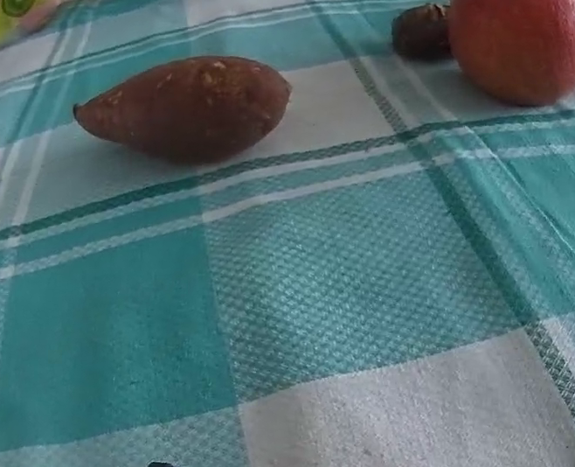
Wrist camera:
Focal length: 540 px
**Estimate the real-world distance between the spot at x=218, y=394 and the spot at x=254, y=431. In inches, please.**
roughly 0.6 in

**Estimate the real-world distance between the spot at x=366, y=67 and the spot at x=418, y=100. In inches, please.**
roughly 1.6 in

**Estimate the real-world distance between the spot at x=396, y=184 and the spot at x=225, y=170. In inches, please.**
roughly 2.5 in

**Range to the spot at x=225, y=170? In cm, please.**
It's about 20.2 cm away.

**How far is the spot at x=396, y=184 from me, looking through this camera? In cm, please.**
Looks like 18.2 cm.

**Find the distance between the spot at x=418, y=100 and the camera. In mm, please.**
It's about 226 mm away.

